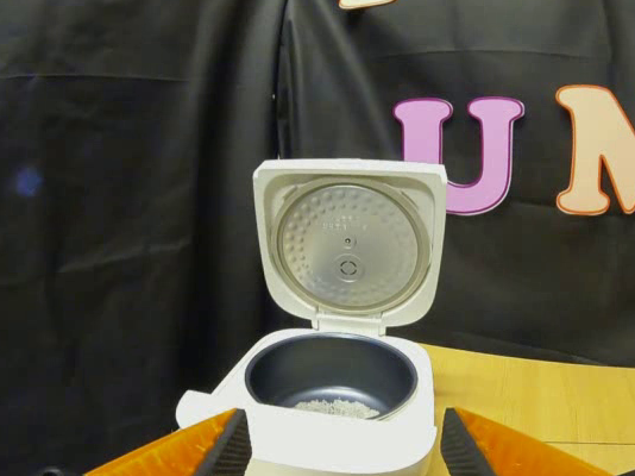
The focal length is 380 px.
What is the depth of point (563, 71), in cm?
60.3
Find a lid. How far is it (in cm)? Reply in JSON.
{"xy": [347, 212], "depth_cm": 44.6}
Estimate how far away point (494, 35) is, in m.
0.66
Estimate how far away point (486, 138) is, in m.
0.73
